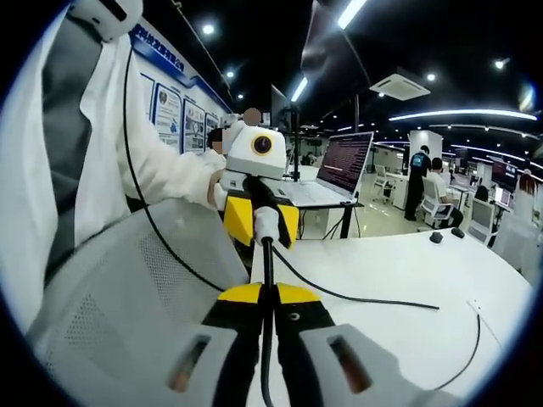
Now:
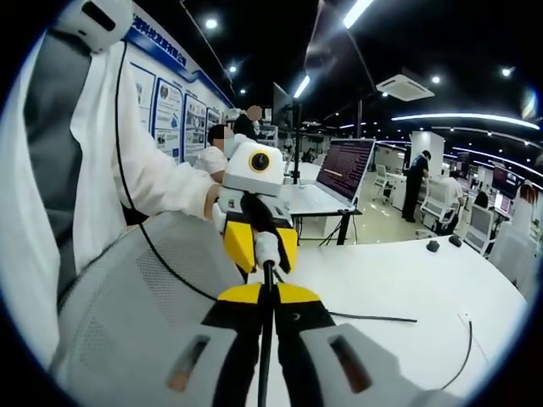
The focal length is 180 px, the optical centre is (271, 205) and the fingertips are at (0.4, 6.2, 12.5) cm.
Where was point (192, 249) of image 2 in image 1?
[194, 236]
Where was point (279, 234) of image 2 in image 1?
[280, 210]
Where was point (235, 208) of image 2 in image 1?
[237, 187]
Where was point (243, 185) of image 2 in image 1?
[245, 168]
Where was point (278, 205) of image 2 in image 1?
[280, 187]
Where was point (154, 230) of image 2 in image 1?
[158, 214]
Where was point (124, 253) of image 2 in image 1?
[126, 233]
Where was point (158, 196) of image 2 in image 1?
[161, 183]
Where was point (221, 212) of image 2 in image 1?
[223, 190]
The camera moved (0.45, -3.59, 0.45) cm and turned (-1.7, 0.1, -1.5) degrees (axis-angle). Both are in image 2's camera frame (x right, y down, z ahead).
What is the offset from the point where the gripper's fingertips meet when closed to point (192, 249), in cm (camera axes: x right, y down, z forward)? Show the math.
In image 1: (194, 236)
Lens distortion: too large to triangulate
Estimated depth ≈ 29.5 cm
Right of the camera ≈ -14.3 cm
Down from the camera ≈ 8.0 cm
From the fingertips = (right, down, depth) − fingertips = (-14.3, 8.0, 29.5) − (0.4, 6.2, 12.5) = (-14.7, 1.8, 17.0) cm
Would the fingertips close on that exact spot? no
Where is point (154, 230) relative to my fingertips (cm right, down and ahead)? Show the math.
In image 1: (158, 214)
Lens distortion: too large to triangulate
Estimated depth ≈ 22.9 cm
Right of the camera ≈ -17.6 cm
Down from the camera ≈ 3.8 cm
From the fingertips = (right, down, depth) − fingertips = (-17.6, 3.8, 22.9) − (0.4, 6.2, 12.5) = (-18.0, -2.4, 10.4) cm
Would the fingertips close on that exact spot? no
